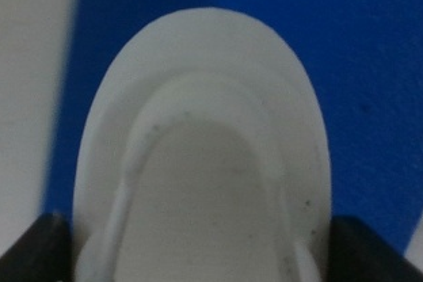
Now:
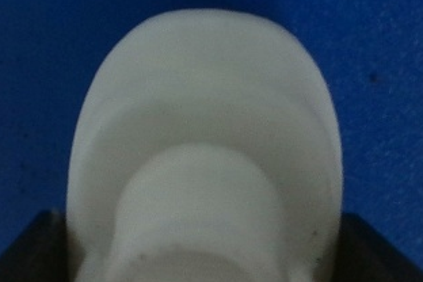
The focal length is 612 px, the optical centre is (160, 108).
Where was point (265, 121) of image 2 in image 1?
[262, 100]
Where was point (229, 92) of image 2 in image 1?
[238, 76]
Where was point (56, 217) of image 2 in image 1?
on the gripper
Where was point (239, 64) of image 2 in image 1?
[247, 58]
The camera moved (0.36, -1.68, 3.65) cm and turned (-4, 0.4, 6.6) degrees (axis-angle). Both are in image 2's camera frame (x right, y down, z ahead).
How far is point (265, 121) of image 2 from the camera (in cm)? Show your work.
Match in image 1: (262, 100)
Lens distortion: small
Without the rotation = (262, 100) rotated by (4, -0.4, -6.6) degrees = (254, 46)
Parallax in y = 46 - 121 = -75 px
Pixels from centre = 46 - 108 = -62 px
Depth = (focal length * move down - pixels from centre * move ahead) / parallax = (612 * (-1.68) - (-62) * 3.65) / (-75) = (-1028.16 - (-226.3)) / (-75) = -801.86 / (-75) = 10.7 cm
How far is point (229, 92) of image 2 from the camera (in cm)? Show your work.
Match in image 1: (238, 76)
Lens distortion: small
Without the rotation = (238, 76) rotated by (4, -0.4, -6.6) degrees = (227, 24)
Parallax in y = 24 - 92 = -68 px
Pixels from centre = 24 - 108 = -84 px
Depth = (focal length * move down - pixels from centre * move ahead) / parallax = (612 * (-1.68) - (-84) * 3.65) / (-68) = (-1028.16 - (-306.6)) / (-68) = -721.56 / (-68) = 10.6 cm
